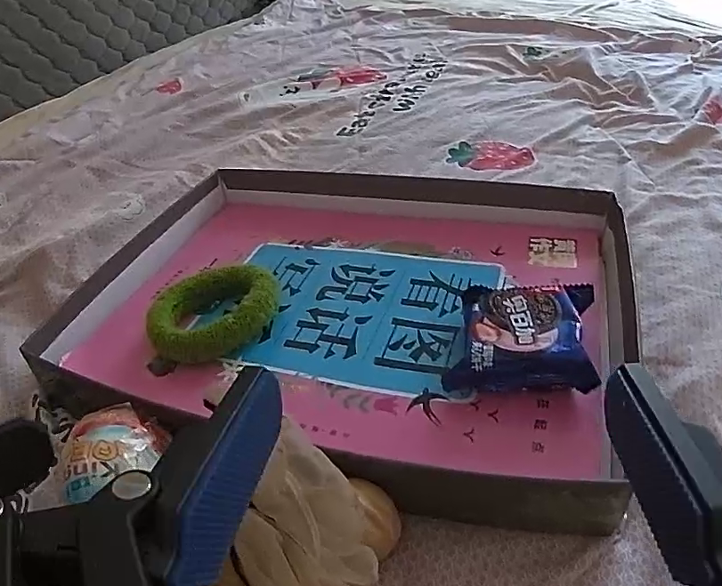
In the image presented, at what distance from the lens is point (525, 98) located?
55.1cm

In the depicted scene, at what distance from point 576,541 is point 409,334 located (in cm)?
13.9

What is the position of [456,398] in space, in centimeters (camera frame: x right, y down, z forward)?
(4.3, 4.9, 24.6)

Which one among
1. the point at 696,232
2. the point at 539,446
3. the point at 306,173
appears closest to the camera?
the point at 539,446

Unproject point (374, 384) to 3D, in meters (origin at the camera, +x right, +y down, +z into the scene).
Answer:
(0.006, 0.044, 0.262)

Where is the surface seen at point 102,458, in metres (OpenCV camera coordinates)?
(-0.097, 0.063, 0.182)

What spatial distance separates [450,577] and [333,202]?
0.936 feet

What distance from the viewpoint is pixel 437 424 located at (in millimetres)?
235

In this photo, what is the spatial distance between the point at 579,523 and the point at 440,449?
67mm

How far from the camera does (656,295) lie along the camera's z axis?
0.289 meters

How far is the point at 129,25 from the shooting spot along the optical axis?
91.6 cm

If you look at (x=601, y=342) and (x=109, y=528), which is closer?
(x=109, y=528)

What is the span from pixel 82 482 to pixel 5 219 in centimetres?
38.1

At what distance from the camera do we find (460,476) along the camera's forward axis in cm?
18.1

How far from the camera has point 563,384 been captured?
0.745 feet

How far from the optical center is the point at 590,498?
0.559 ft

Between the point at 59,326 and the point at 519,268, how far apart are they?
0.916 ft

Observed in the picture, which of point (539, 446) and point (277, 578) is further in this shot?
point (539, 446)

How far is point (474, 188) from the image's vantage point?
36.1 centimetres

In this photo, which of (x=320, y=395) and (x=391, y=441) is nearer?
(x=391, y=441)

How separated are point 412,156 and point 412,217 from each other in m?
0.107

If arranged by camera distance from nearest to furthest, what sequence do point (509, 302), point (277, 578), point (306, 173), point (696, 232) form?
point (277, 578) → point (509, 302) → point (696, 232) → point (306, 173)

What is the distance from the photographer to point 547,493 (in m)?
0.174
